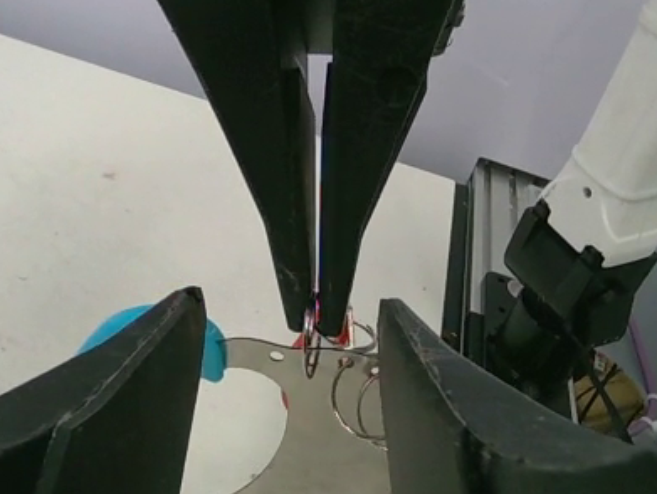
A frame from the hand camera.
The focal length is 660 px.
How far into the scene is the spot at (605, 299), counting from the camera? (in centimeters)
43.5 centimeters
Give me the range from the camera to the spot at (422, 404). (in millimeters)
91 millimeters
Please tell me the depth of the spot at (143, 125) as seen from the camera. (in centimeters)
66.0 centimeters
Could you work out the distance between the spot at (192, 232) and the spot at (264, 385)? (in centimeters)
16.3 centimeters
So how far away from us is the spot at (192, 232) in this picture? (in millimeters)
557 millimeters
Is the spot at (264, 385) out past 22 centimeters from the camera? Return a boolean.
true
